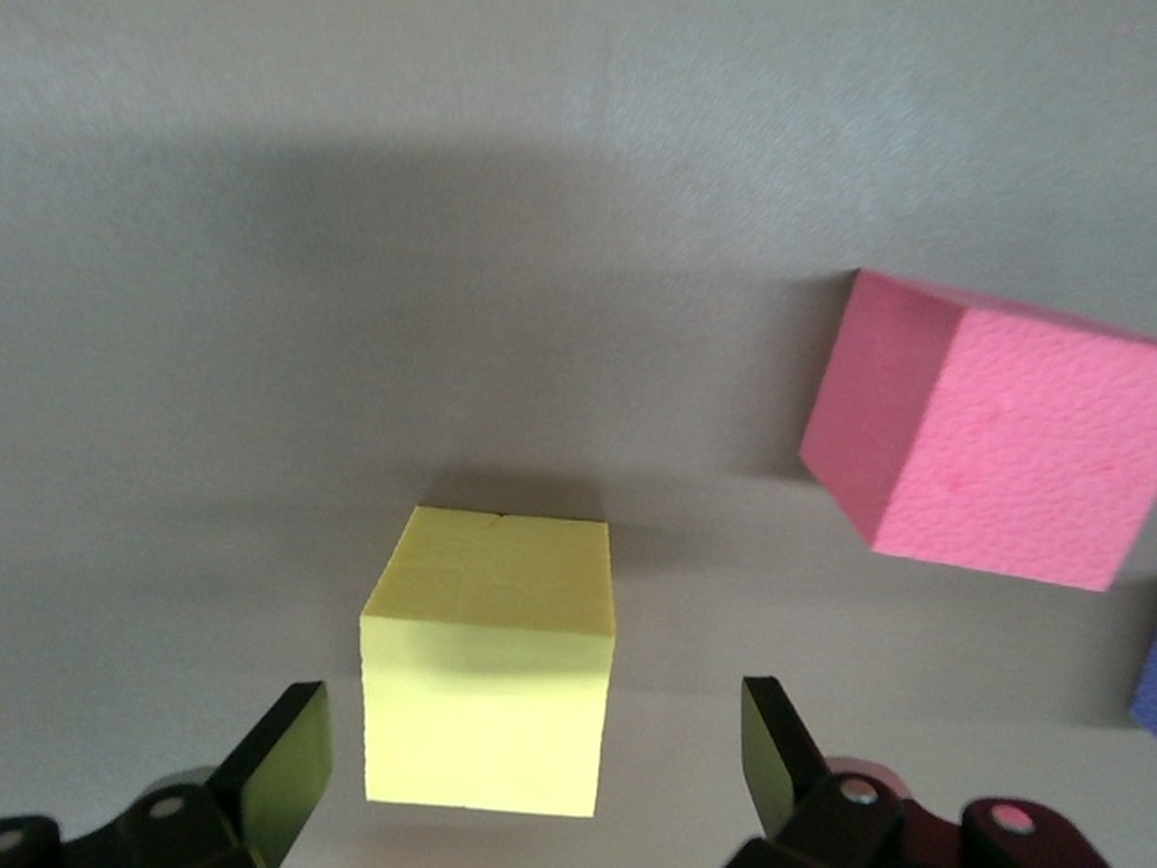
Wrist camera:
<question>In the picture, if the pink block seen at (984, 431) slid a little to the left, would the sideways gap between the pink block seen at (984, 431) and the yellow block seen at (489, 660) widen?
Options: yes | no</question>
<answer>no</answer>
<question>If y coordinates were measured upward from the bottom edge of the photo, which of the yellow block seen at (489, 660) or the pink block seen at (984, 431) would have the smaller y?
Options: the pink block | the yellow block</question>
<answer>the yellow block</answer>
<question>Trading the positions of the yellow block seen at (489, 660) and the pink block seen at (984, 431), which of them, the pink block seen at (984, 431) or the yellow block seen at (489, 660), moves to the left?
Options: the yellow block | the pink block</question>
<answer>the pink block</answer>
